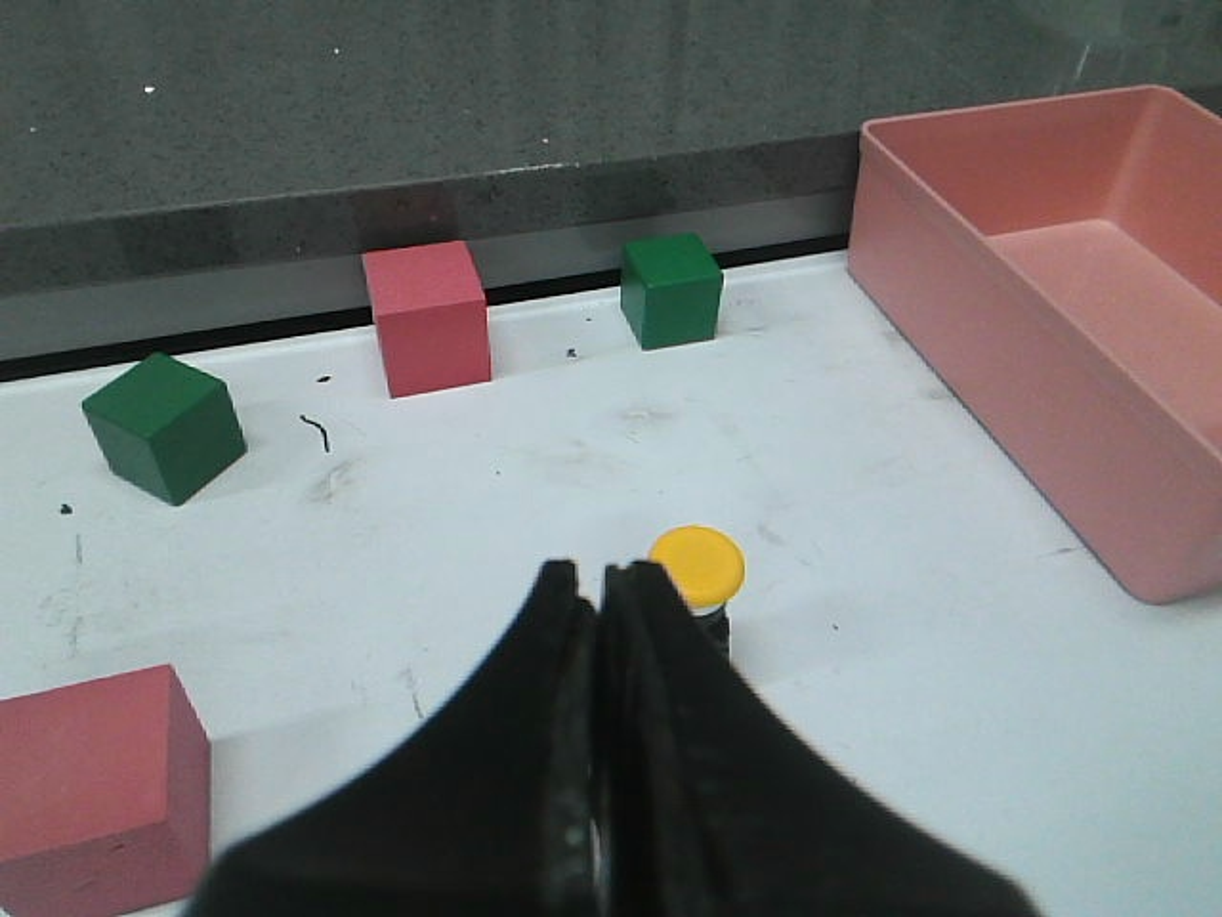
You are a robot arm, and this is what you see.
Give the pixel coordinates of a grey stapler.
Not in view

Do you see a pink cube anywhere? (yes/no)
Yes

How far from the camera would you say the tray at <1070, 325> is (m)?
~0.442 meters

